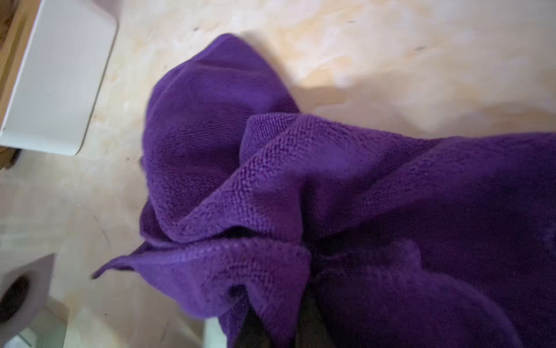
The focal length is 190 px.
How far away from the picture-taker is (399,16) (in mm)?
113

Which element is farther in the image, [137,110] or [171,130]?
[137,110]

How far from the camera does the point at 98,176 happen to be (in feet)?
0.703

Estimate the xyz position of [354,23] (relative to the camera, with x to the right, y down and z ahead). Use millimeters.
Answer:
(48, -88, 123)

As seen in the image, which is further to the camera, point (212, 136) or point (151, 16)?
point (151, 16)

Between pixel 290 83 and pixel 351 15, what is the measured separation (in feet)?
0.179

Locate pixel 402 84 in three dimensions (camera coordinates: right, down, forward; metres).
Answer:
(0.069, -0.045, 0.107)

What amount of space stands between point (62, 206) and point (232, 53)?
277 mm

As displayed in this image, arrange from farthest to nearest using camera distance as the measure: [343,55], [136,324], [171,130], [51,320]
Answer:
1. [51,320]
2. [136,324]
3. [343,55]
4. [171,130]

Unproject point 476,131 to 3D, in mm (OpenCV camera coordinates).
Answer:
(94, -18, 92)

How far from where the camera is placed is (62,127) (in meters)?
0.226

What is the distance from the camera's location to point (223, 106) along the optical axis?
0.386 ft

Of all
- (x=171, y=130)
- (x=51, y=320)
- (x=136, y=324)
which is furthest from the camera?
(x=51, y=320)

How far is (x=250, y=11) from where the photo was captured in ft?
0.522

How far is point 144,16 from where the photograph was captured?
22.8 centimetres

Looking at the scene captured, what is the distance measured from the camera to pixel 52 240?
23.3 cm

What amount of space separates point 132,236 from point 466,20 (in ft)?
0.896

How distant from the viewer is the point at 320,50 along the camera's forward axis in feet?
0.423

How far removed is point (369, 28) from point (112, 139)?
0.861ft

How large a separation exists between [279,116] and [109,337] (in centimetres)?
23.0

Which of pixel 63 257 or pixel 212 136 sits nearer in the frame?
pixel 212 136

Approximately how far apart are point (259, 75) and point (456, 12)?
11.2cm

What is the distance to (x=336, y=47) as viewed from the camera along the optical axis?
12.5 centimetres
